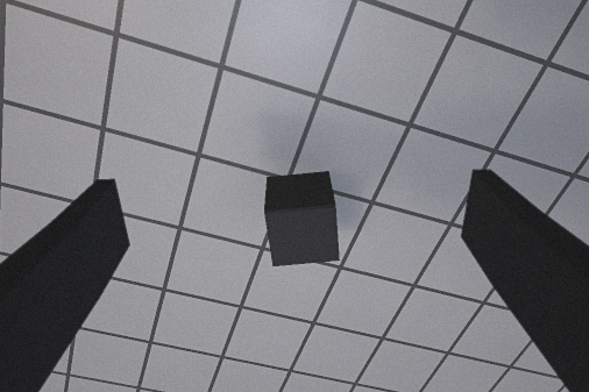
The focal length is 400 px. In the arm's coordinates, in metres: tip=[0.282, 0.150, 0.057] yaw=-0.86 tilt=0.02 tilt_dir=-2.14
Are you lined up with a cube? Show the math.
Cube: at (302, 219)
Spot straight below the gripper: (290, 114)
Error right in the image ≈ 0.003 m
Error up in the image ≈ -0.036 m
Image right, in the arm's axes = (cos(yaw), sin(yaw)) = (cos(-0.86), sin(-0.86)) = (0.652, -0.758)
Image up, in the arm's axes = (-sin(yaw), cos(yaw)) = (0.758, 0.652)
Move = error right × image right + error up × image up = 0.003 × (0.652, -0.758) + (-0.036) × (0.758, 0.652) = (-0.025, -0.026) m
Goal = tip + move = (0.282, 0.150) + (-0.025, -0.026) = (0.257, 0.124) m
Length of the move = √((-0.025)² + (-0.026)²) = 0.036 m
Lined up (within 0.02 m)? 0.036 ≥ 0.02, so no
